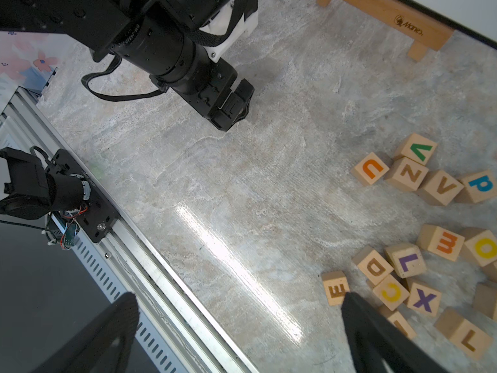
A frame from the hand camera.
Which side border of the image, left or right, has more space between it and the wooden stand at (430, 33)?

left

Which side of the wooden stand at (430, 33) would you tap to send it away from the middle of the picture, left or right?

left

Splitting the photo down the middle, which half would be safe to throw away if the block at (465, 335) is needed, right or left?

left

